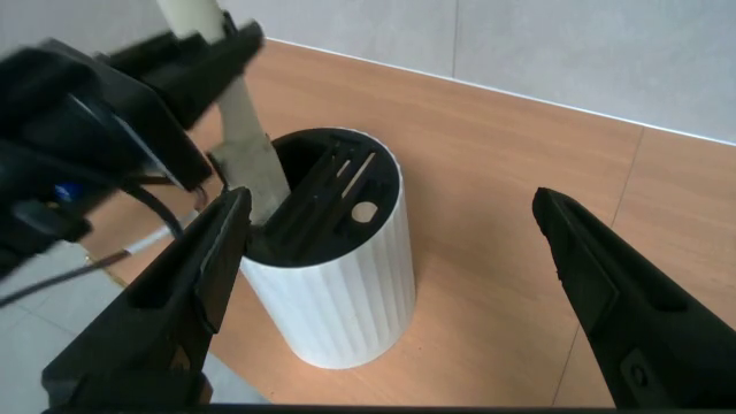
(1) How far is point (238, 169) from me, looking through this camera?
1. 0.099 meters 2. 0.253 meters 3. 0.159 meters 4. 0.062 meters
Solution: 2.
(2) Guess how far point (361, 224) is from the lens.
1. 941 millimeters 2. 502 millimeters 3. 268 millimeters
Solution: 3.
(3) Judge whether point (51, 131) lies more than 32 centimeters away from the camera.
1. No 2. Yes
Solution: 1.
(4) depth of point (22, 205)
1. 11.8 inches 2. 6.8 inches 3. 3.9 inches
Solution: 2.
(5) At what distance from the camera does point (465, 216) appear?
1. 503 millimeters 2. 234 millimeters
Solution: 1.
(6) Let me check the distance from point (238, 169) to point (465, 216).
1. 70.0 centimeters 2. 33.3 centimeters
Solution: 2.
